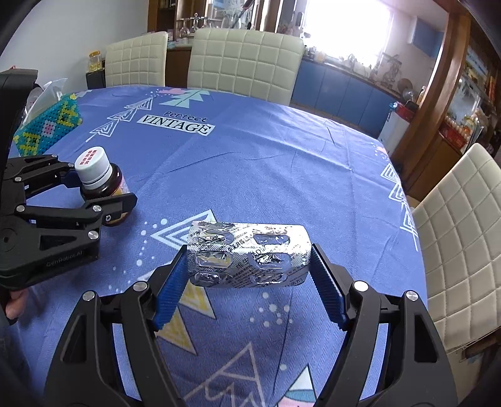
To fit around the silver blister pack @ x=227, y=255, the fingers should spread 4.0 centimeters.
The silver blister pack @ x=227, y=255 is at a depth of 10.4 centimeters.
